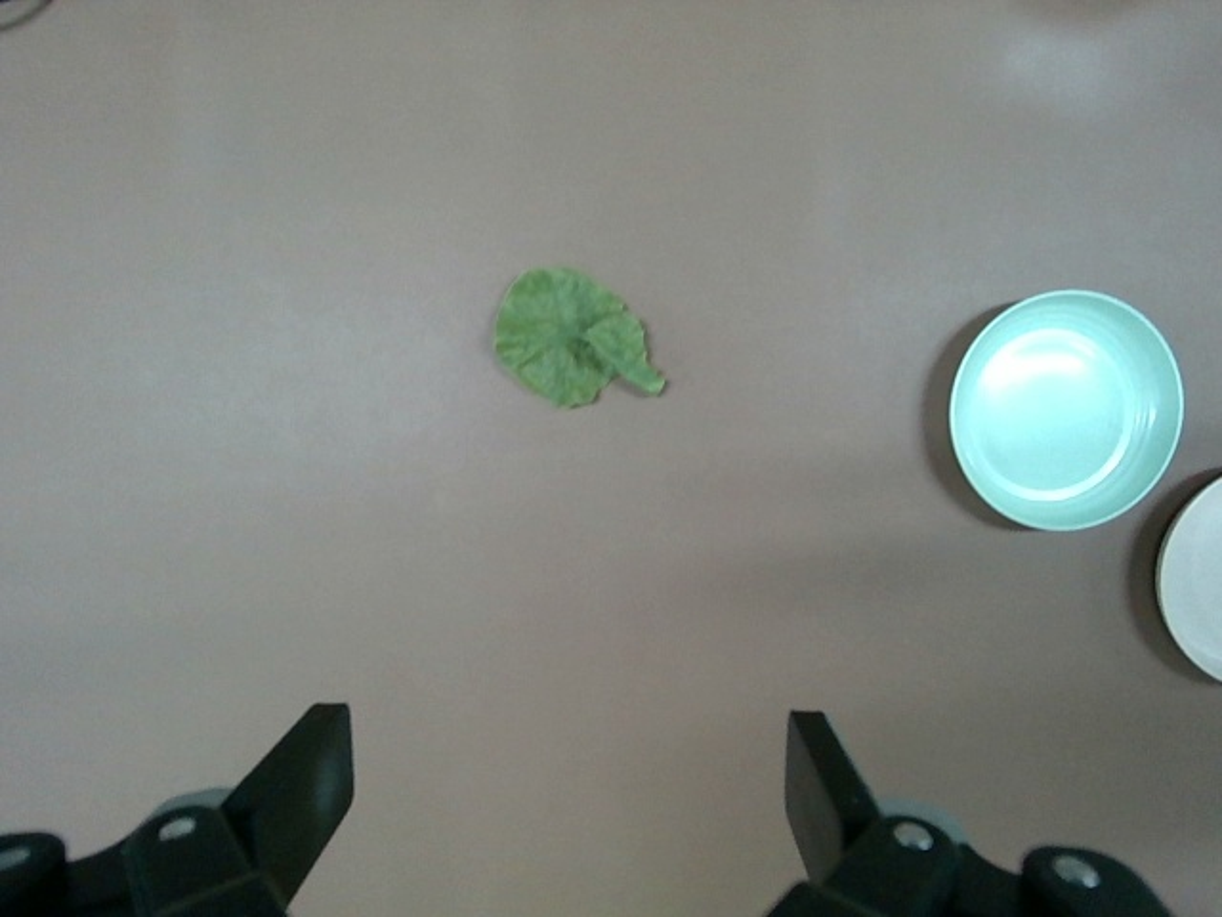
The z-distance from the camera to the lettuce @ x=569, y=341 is 61.2 centimeters.
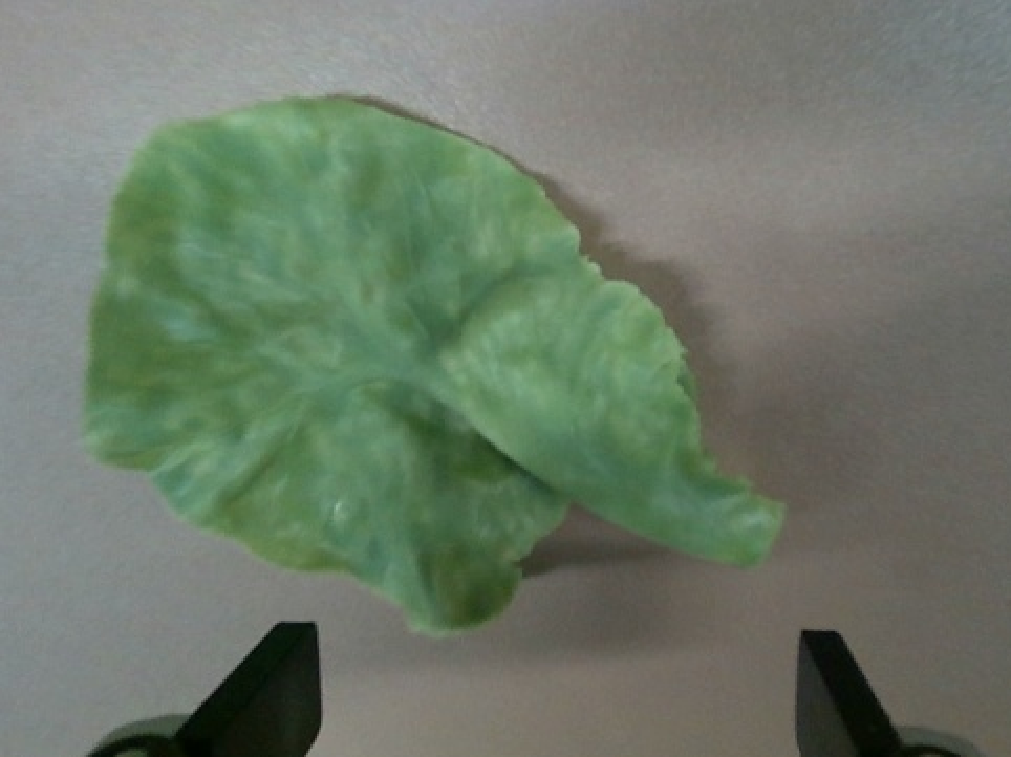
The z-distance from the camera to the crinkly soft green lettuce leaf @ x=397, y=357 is 16.8 centimeters.
